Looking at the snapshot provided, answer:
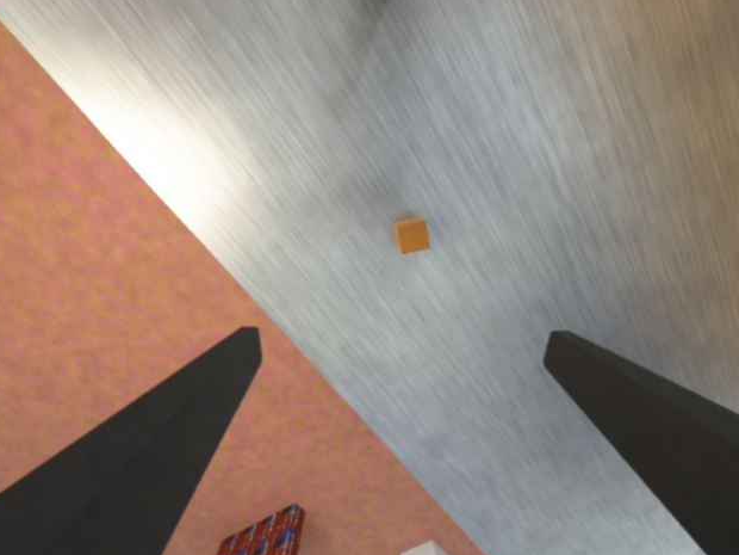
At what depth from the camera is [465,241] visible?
30.3 centimetres

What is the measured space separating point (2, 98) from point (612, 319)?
175.6 centimetres

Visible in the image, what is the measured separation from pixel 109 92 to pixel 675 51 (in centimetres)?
52.2

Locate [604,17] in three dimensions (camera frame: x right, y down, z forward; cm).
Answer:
(20.7, -22.9, 24.2)

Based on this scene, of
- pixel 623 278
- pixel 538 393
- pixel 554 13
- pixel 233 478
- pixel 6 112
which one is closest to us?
pixel 554 13

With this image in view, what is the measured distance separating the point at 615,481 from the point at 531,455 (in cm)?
15.8

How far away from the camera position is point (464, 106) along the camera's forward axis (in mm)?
262

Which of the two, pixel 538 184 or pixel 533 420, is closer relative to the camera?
pixel 538 184

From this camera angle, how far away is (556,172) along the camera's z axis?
0.282 metres

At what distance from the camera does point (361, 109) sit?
0.854 ft

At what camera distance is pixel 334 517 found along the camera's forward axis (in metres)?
1.603

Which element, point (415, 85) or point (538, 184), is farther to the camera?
point (538, 184)

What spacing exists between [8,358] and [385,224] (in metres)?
1.951

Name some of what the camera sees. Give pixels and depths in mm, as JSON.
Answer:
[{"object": "cube", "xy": [411, 235], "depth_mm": 270}]

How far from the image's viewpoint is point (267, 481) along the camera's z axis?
149.7 centimetres

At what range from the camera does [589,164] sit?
0.919 ft

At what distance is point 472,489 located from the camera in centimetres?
43.1

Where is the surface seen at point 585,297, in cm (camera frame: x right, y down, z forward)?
(26.0, 2.4, 32.8)
